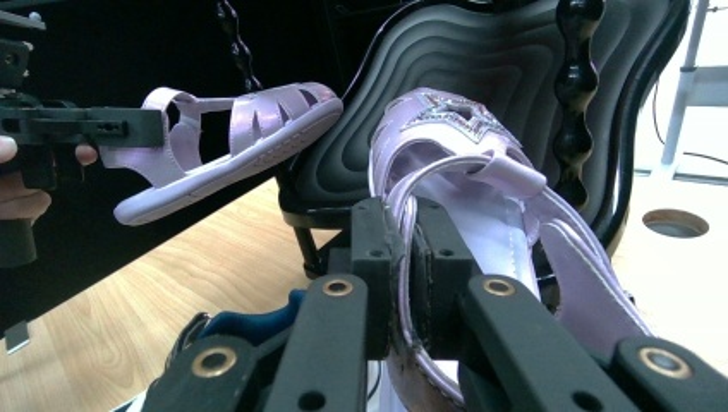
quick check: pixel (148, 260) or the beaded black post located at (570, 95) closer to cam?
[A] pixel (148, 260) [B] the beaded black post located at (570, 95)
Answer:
[B] the beaded black post located at (570, 95)
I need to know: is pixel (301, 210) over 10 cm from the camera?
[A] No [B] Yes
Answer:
[B] Yes
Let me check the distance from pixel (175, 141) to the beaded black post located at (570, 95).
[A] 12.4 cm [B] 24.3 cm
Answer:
[B] 24.3 cm
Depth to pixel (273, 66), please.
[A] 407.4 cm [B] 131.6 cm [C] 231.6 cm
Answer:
[B] 131.6 cm
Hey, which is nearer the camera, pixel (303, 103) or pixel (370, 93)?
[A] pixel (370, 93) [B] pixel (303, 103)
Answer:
[B] pixel (303, 103)
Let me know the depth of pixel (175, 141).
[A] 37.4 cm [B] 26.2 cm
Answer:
[B] 26.2 cm
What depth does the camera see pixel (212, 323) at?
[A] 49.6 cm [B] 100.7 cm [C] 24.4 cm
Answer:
[C] 24.4 cm
